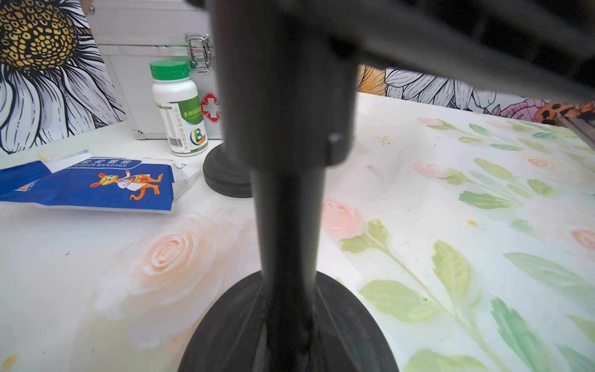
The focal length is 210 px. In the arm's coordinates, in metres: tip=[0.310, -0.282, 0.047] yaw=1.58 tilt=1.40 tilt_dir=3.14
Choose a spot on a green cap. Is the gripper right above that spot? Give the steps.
Green cap: at (170, 71)
Where the gripper would land: (288, 343)
Offset right in the picture ≈ -0.143 m
Offset up in the picture ≈ 0.222 m
Picture right, in the arm's axes = (cos(yaw), sin(yaw)) = (cos(1.58), sin(1.58)) = (-0.009, 1.000)
Picture up, in the arm's axes = (-sin(yaw), cos(yaw)) = (-1.000, -0.009)
Move = offset right × picture right + offset up × picture up = -0.143 × (-0.009, 1.000) + 0.222 × (-1.000, -0.009) = (-0.221, -0.145) m
New position = tip + move = (0.310, -0.282) + (-0.221, -0.145) = (0.089, -0.427) m
Distance to move = √((-0.221)² + (-0.145)²) = 0.264 m
Lined up (within 0.02 m)? 0.264 ≥ 0.02, so no
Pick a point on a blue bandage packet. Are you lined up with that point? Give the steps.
Blue bandage packet: at (96, 183)
Where the gripper would land: (288, 343)
Offset right in the picture ≈ -0.175 m
Offset up in the picture ≈ 0.105 m
Picture right, in the arm's axes = (cos(yaw), sin(yaw)) = (cos(1.58), sin(1.58)) = (-0.009, 1.000)
Picture up, in the arm's axes = (-sin(yaw), cos(yaw)) = (-1.000, -0.009)
Move = offset right × picture right + offset up × picture up = -0.175 × (-0.009, 1.000) + 0.105 × (-1.000, -0.009) = (-0.103, -0.176) m
New position = tip + move = (0.310, -0.282) + (-0.103, -0.176) = (0.207, -0.458) m
Distance to move = √((-0.103)² + (-0.176)²) = 0.204 m
Lined up (within 0.02 m)? 0.204 ≥ 0.02, so no
